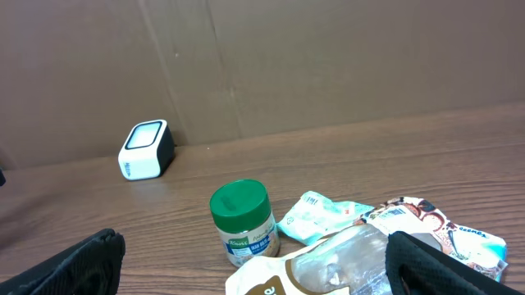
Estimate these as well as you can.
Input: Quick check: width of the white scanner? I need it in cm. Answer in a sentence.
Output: From the image, the width of the white scanner is estimated at 11.8 cm.
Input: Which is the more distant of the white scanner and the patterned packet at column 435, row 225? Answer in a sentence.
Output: Of the white scanner and the patterned packet at column 435, row 225, the more distant from the viewpoint is the white scanner.
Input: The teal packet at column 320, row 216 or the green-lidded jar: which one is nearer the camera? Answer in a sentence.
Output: In this photo, of the teal packet at column 320, row 216 and the green-lidded jar, the one closer to the camera is the green-lidded jar.
